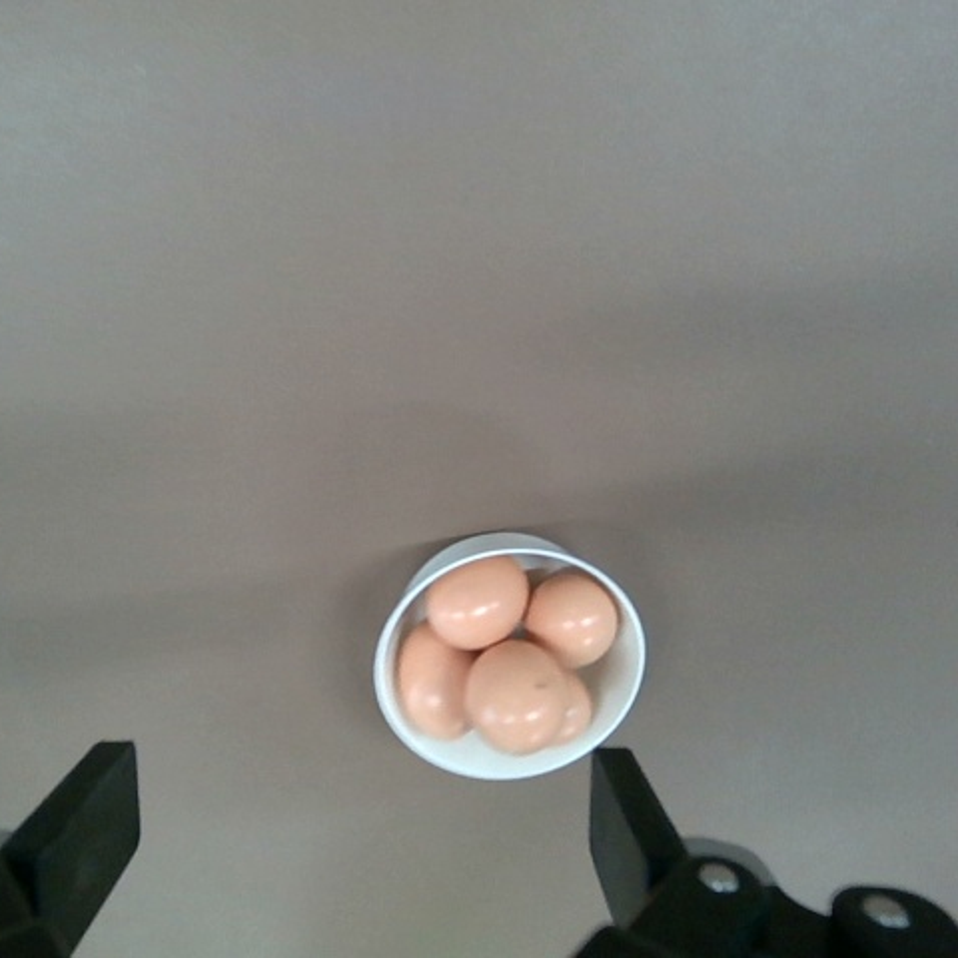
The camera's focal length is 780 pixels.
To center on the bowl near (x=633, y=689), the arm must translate right.
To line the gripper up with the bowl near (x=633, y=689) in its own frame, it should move 11 centimeters to the right and 6 centimeters down.
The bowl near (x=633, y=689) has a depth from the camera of 35 centimeters.
